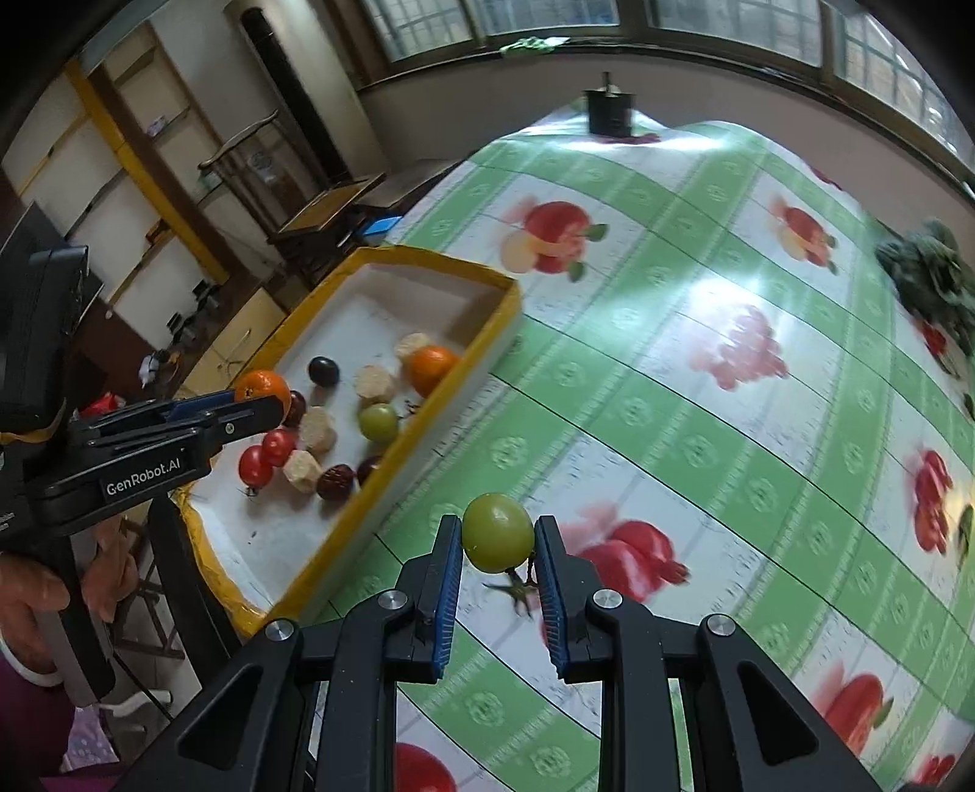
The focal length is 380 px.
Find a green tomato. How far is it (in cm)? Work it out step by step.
Pixel: (498, 532)
Edge pixels: (497, 493), (497, 573)
Apparent size = 573 - 493 = 80 px
Actual size ≈ 2.5 cm
Depth = focal length · actual size / apparent size = 380 · 2.5 / 80 = 11.9 cm
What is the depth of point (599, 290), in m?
0.28
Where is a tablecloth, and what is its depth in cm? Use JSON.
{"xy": [701, 426], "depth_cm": 21.0}
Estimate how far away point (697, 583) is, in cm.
17.1
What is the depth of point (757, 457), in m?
0.19
